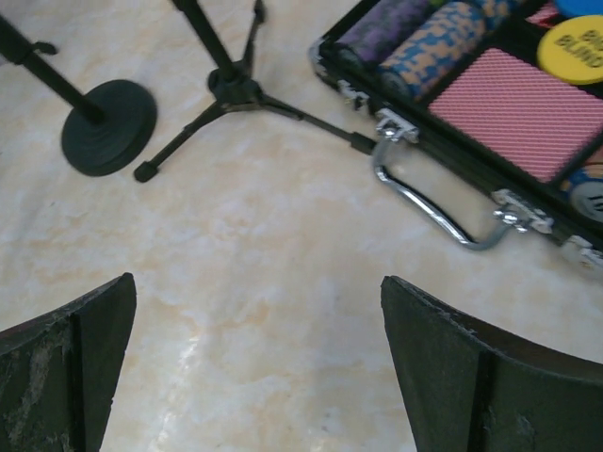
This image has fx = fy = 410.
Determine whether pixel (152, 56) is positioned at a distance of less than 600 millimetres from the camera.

Yes

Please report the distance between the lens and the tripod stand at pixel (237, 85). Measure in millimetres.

Approximately 323 millimetres

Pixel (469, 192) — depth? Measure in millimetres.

Approximately 286 millimetres

